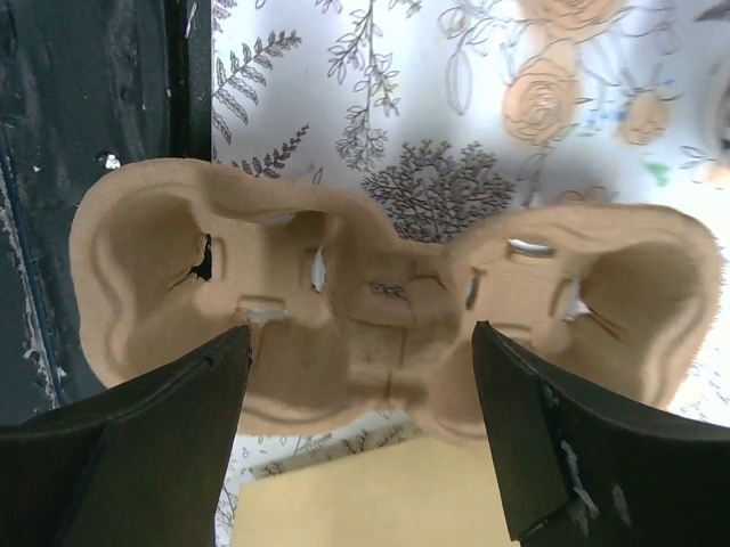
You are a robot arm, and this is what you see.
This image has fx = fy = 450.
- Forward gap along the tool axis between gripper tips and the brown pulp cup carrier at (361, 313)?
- 6 millimetres
